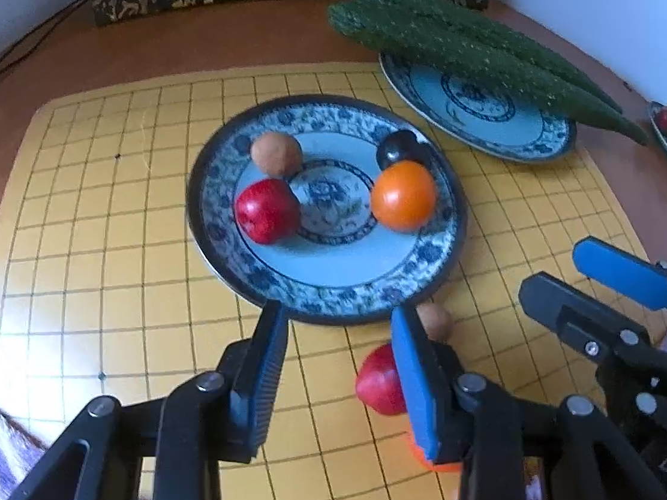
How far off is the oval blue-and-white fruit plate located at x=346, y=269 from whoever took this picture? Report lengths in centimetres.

17.7 centimetres

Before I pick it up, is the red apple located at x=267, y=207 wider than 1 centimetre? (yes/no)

yes

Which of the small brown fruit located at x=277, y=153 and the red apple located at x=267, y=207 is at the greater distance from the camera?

the small brown fruit

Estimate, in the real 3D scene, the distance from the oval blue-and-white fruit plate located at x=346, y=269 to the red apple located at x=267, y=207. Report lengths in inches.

2.0 inches

